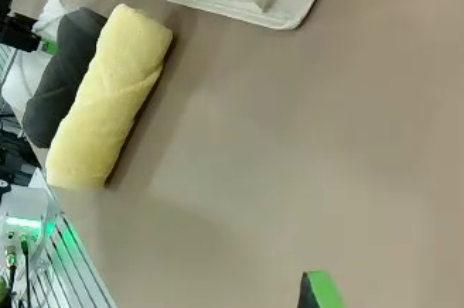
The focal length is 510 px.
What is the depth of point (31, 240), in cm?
107.3
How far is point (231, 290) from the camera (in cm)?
38.8
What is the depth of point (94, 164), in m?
0.581
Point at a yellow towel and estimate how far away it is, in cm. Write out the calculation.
Location: (125, 69)
Edges: (70, 187), (146, 17)
Size in pixels = √((146 - 70)² + (187 - 17)²) = 186 px
True size ≈ 21.1 cm
Distance from the camera = focal length · true size / size in pixels = 510 · 21.1 / 186 = 57.9 cm
